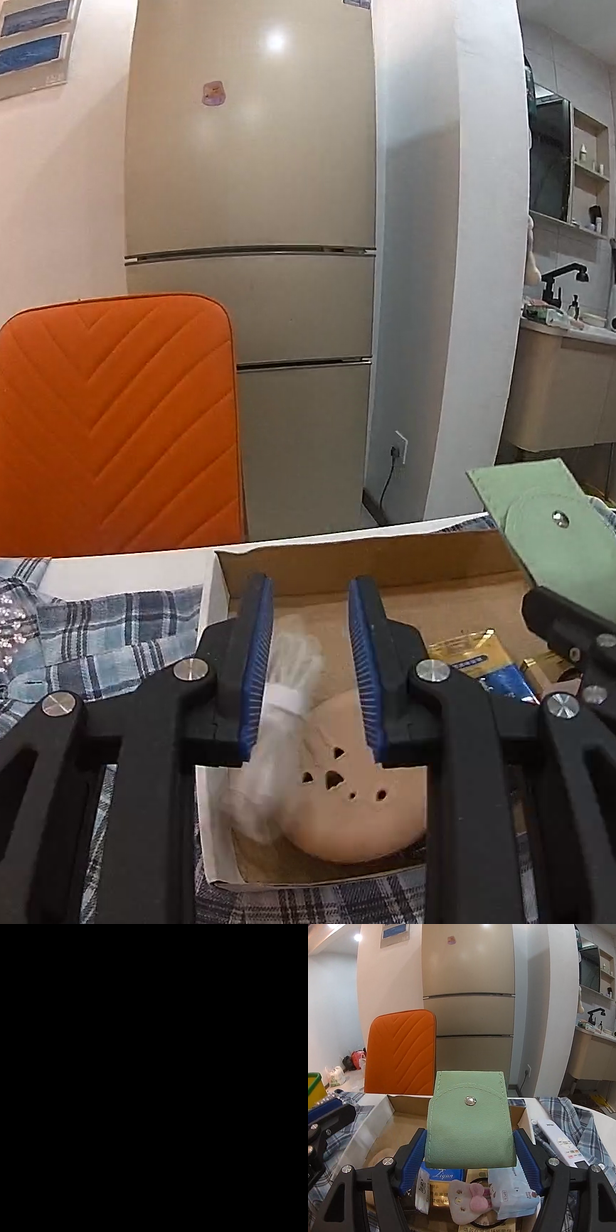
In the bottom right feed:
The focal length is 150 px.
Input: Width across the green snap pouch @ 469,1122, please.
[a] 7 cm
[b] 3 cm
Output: a
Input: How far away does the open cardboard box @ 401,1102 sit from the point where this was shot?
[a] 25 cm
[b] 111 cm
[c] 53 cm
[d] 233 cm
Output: a
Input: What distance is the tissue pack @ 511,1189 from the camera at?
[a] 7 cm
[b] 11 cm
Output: b
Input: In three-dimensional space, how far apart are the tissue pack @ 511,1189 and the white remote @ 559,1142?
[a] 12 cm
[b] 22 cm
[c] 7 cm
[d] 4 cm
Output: a
